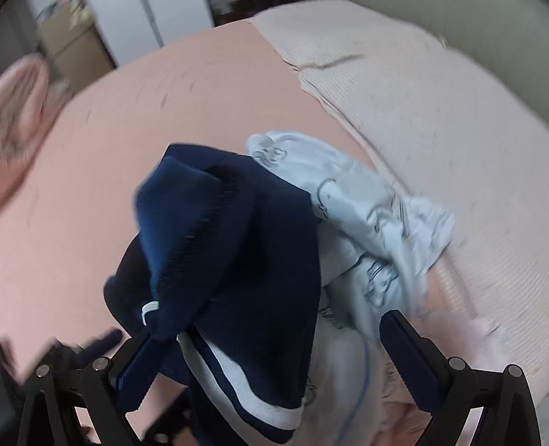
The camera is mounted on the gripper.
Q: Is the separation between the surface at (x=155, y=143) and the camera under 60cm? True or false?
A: true
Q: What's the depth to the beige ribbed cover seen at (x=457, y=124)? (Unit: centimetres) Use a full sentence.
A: The beige ribbed cover seen at (x=457, y=124) has a depth from the camera of 26.5cm.
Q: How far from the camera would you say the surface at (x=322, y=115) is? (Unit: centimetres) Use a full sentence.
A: The estimated depth of the surface at (x=322, y=115) from the camera is 37.3cm.
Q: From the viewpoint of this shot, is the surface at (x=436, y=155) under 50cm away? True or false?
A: true
